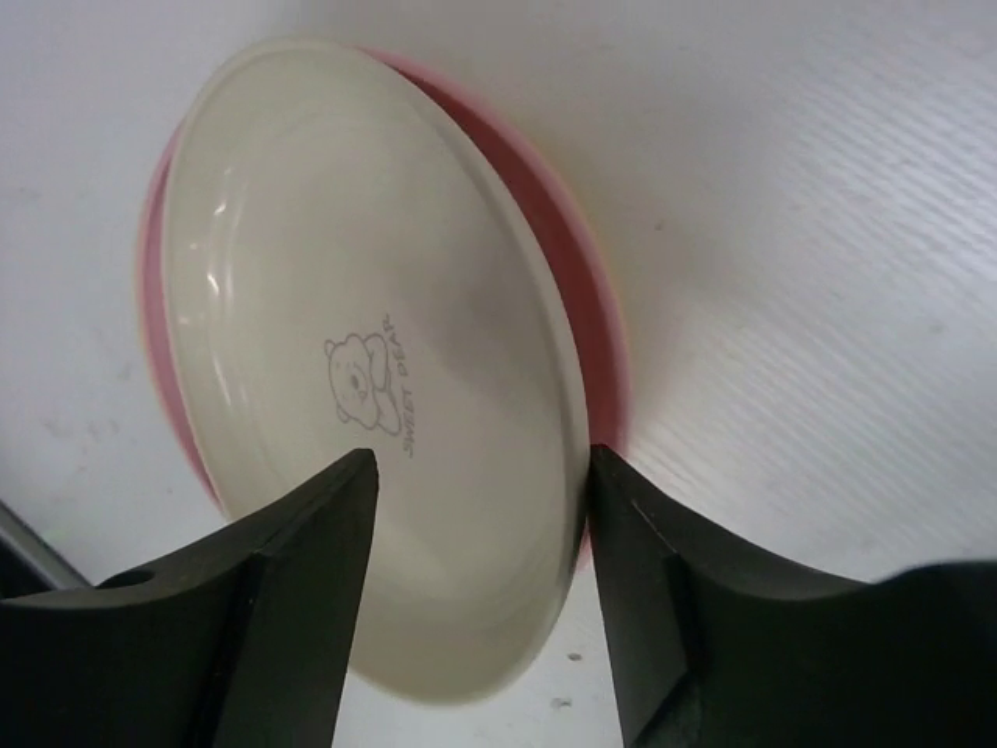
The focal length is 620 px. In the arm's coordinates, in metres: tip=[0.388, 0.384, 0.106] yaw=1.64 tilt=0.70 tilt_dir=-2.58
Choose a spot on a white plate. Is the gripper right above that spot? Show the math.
White plate: pixel (362, 292)
Where the gripper would land: (528, 414)
Gap right in the picture ≈ -0.061 m
Gap up in the picture ≈ 0.032 m
Picture right, in the arm's axes = (cos(yaw), sin(yaw)) = (cos(1.64), sin(1.64)) = (-0.069, 0.998)
Picture up, in the arm's axes = (-sin(yaw), cos(yaw)) = (-0.998, -0.069)
Move = gap right * picture right + gap up * picture up = -0.061 * (-0.069, 0.998) + 0.032 * (-0.998, -0.069) = (-0.028, -0.063) m
Target = tip + move = (0.388, 0.384) + (-0.028, -0.063) = (0.360, 0.321) m
Distance to move = sqrt((-0.028)^2 + (-0.063)^2) = 0.069 m
Lined up (within 0.02 m)? 0.069 >= 0.02, so no
